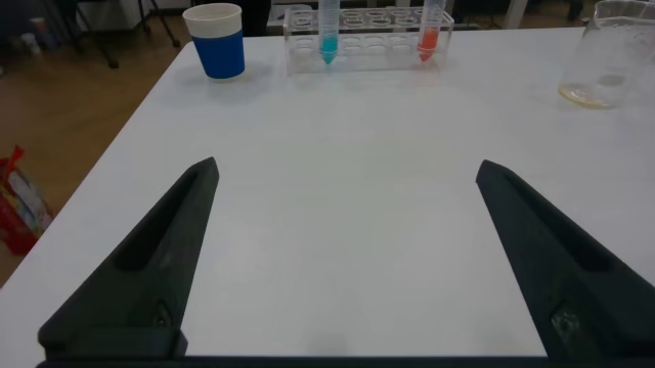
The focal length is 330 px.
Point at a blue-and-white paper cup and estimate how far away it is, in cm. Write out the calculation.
Location: (210, 34)
Endpoints: (194, 44), (241, 40)
Size in the image = √((241 − 194)² + (44 − 40)²) = 47 px
True size ≈ 6.2 cm
Distance from the camera = focal length × true size / size in the image = 330 × 6.2 / 47 = 43.5 cm
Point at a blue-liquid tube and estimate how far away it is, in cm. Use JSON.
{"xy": [329, 40], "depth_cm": 47.3}
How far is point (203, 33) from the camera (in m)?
0.43
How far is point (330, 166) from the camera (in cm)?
34.4
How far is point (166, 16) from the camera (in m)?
3.10
